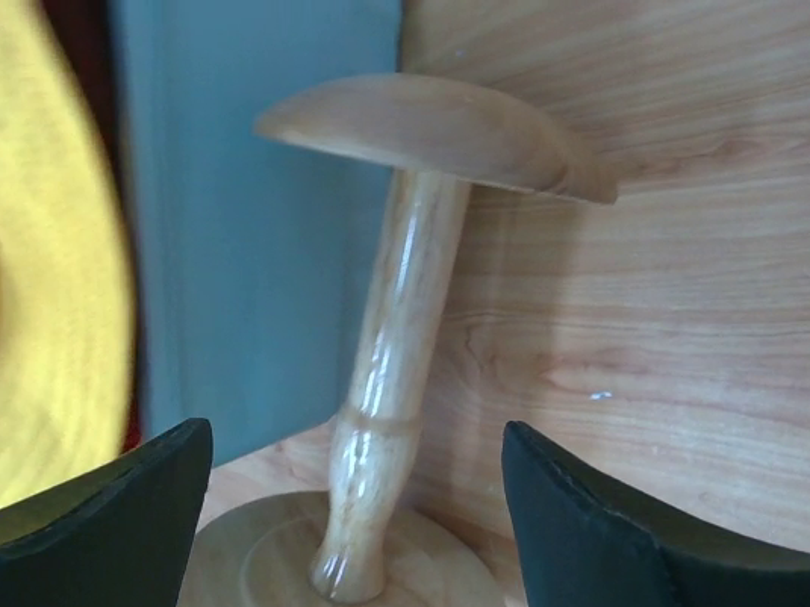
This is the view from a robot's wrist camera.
> Are my finger tips less than 16 cm off from the yellow hat seen at (15,283)?
a. Yes
b. No
a
